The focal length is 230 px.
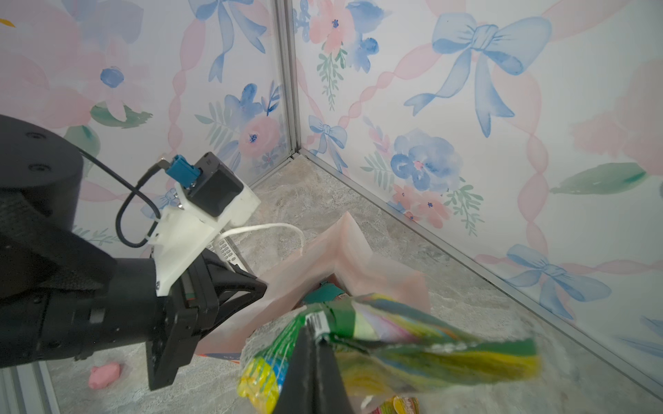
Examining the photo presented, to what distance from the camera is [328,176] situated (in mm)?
689

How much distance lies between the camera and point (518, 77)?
0.330 metres

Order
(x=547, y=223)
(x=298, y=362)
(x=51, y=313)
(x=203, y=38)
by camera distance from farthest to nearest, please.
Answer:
(x=203, y=38) > (x=547, y=223) > (x=51, y=313) > (x=298, y=362)

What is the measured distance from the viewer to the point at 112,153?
0.425 m

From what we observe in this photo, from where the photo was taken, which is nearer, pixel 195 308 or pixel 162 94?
pixel 195 308

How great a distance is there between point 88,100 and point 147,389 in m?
0.463

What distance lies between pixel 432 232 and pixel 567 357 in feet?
0.997

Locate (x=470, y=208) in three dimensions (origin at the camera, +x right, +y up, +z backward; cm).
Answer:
(33.0, -0.2, -48.8)

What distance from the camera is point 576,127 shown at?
0.317m

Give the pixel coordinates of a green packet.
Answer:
(376, 333)

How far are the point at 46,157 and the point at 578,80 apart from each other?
1.680 feet

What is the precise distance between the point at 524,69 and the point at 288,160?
572mm

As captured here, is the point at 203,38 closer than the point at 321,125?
Yes

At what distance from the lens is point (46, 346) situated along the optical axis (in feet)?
0.426

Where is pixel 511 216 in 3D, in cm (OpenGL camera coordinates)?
(37.4, -1.7, -43.9)

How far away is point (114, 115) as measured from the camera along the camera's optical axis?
39.9 centimetres

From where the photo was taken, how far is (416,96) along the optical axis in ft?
1.446

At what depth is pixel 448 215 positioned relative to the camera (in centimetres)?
53.3
